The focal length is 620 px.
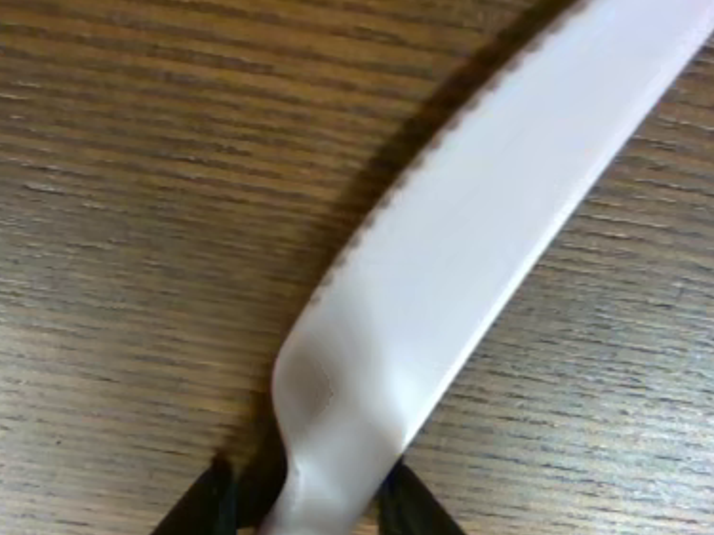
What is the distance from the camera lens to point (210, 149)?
0.245 feet

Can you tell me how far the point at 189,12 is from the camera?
0.069 metres

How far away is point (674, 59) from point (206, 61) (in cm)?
5.3

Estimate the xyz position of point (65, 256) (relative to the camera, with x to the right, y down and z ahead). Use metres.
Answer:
(-0.038, -0.001, 0.078)

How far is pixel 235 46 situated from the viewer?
7.0 centimetres

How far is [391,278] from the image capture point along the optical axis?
79mm

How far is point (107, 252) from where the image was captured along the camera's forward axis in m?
0.078

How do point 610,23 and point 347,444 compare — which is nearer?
point 610,23

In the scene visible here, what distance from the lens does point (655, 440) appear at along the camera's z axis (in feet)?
0.310

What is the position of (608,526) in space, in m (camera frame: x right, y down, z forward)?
(0.040, 0.041, 0.100)

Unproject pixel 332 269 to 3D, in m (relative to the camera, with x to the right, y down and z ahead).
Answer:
(-0.003, 0.000, 0.079)

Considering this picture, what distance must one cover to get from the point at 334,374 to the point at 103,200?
3.8 cm

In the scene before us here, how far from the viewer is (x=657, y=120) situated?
7.7 cm

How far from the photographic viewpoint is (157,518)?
0.311 ft

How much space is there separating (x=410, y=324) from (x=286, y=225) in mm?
21

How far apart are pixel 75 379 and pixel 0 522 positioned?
3.1cm

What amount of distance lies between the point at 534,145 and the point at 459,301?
0.021 metres

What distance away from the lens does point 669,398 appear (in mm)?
92
